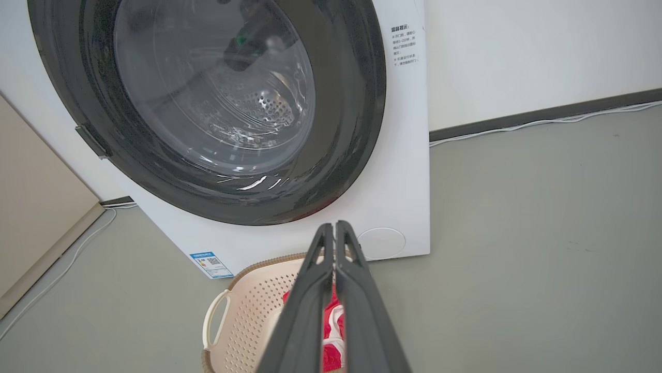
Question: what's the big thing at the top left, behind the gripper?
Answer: a front-loading washing machine

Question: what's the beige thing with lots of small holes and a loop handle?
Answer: It's a plastic laundry basket.

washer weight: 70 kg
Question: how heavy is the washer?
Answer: The washer weighs 70 kg.

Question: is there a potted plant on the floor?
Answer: no, none in view

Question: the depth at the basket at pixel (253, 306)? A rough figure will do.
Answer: about 23in

